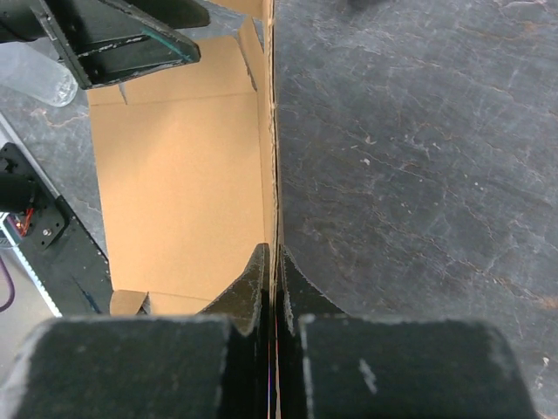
What's the distance to the spot at (13, 101) from the camera position, in meters?

0.590 m

Find the depth of the spot at (111, 55). Measure in meters.

0.240 m

need distance the spot at (301, 194) to the spot at (62, 151)
Measure in meters.

0.405 m

Say the depth of the spot at (193, 109). Measure in meters.

0.369 m

What's the front-to-back distance from the spot at (308, 33) to the spot at (62, 151), relative to the camera, in meters?

0.114 m

Find the depth of the spot at (495, 178). Measure in meters.

0.356 m

